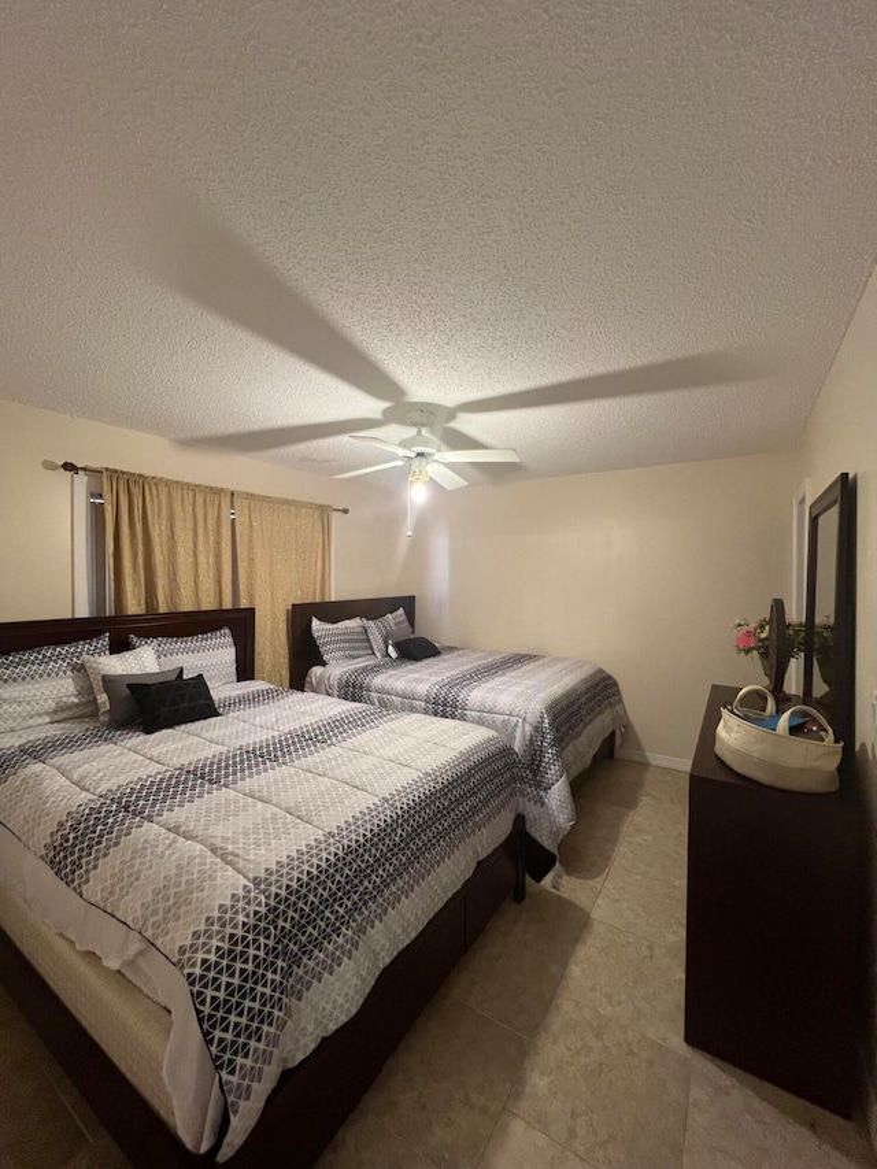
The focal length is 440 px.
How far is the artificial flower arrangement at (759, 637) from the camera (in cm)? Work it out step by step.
Edge pixels: (734, 637), (803, 637)
True size ≈ 35.5 cm
Apparent size = 803 − 734 = 69 px
Depth = focal length × true size / apparent size = 440 × 35.5 / 69 = 226.4 cm
